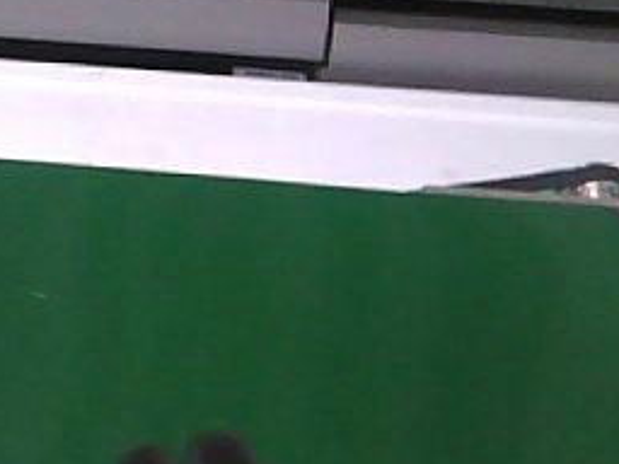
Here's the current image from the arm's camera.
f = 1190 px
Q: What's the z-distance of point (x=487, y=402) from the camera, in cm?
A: around 37.7 cm
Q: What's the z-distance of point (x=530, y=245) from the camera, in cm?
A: around 43.4 cm
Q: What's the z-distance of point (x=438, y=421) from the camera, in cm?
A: around 36.9 cm
